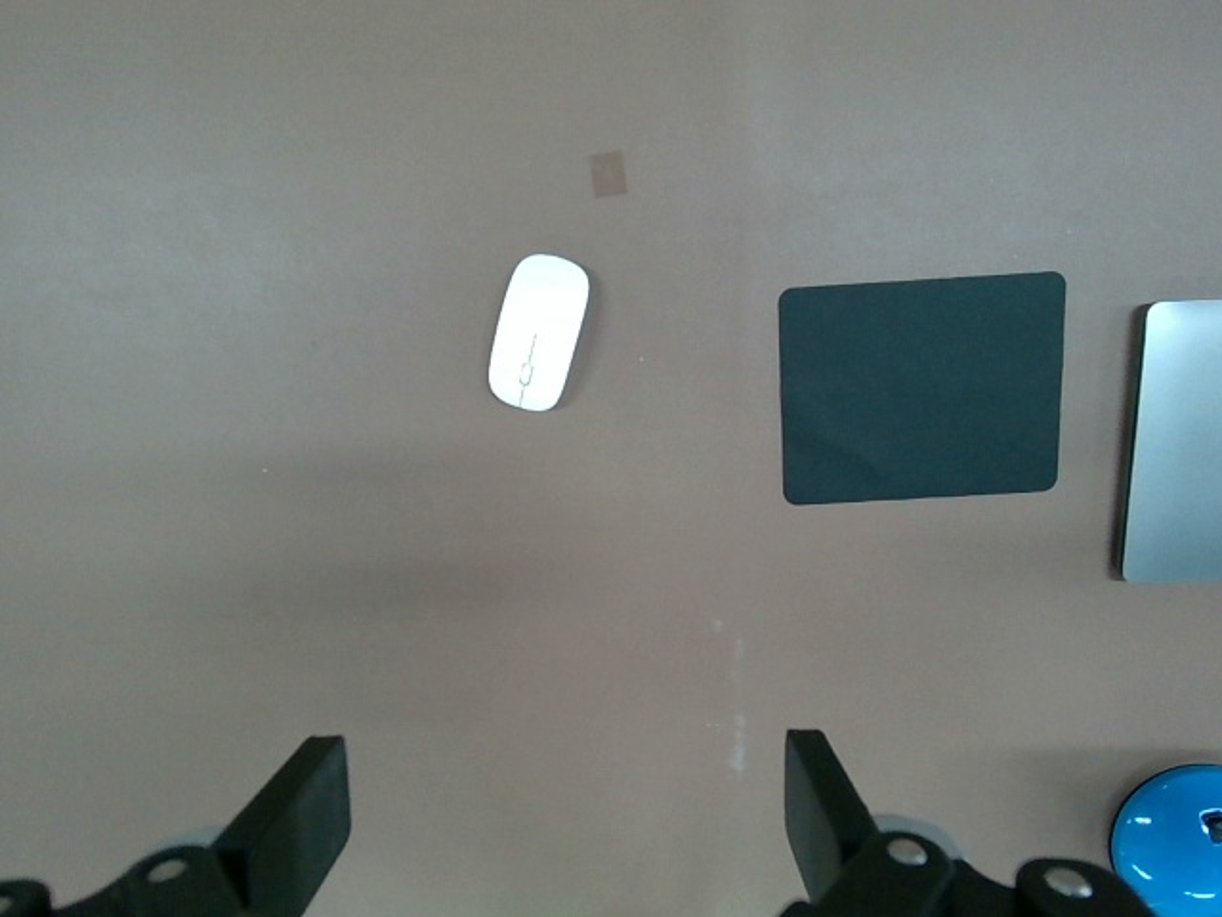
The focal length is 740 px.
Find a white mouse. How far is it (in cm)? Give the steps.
Pixel: (548, 287)
Edges: (516, 405), (559, 256)
Size in pixels = sqrt((559 - 516)**2 + (405 - 256)**2) = 155 px
Physical size ~ 11.2 cm
Distance from the camera = focal length * physical size / size in pixels = 740 * 11.2 / 155 = 53.5 cm
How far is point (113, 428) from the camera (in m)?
0.58
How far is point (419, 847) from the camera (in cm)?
63.8
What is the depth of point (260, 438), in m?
0.57
